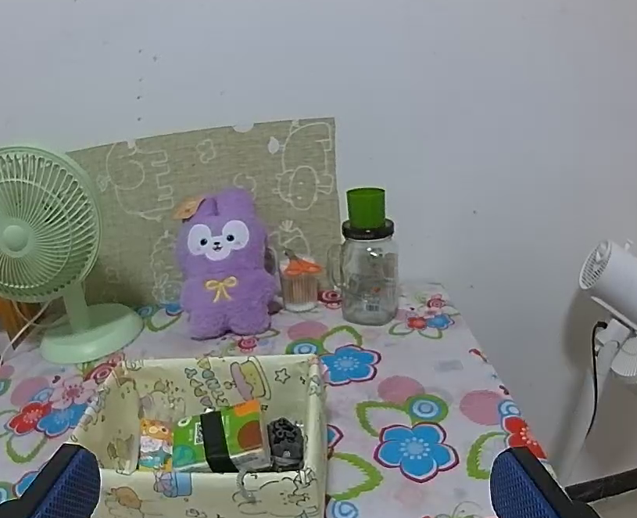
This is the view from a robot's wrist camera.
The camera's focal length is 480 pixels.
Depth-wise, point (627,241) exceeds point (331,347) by 17.1 centimetres.
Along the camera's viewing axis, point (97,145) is 70.8 centimetres out.
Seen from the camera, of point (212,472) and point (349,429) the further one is point (349,429).
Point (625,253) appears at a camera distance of 65.4 centimetres.
